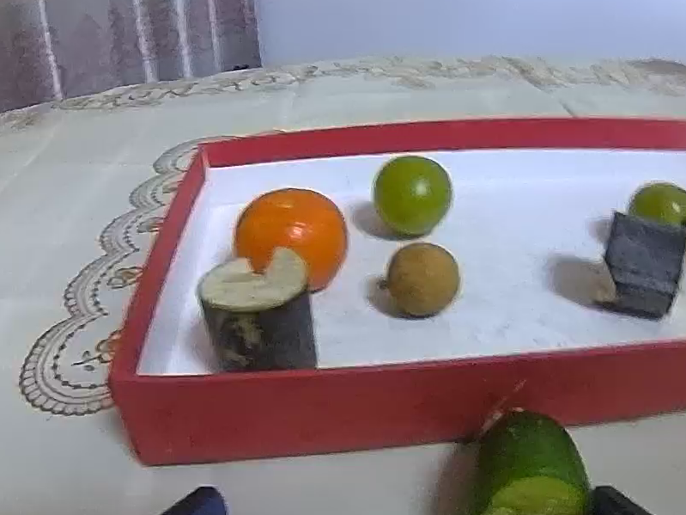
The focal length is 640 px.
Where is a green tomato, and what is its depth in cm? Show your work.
Pixel: (412, 193)
Opposite edges: (373, 196), (452, 196)
Span in the image = 452 − 373 = 79 px
Physical span ≈ 3.3 cm
Distance = focal length × physical span / span in the image = 640 × 3.3 / 79 = 26.7 cm
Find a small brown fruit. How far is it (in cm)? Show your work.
Pixel: (421, 274)
Opposite edges: (406, 245), (439, 311)
Span in the image = √((439 − 406)² + (311 − 245)²) = 74 px
Physical span ≈ 2.5 cm
Distance = focal length × physical span / span in the image = 640 × 2.5 / 74 = 21.6 cm
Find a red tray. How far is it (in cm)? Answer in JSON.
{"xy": [183, 413], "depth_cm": 15.9}
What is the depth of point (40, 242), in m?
0.292
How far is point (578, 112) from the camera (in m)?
0.439
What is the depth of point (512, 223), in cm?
28.3
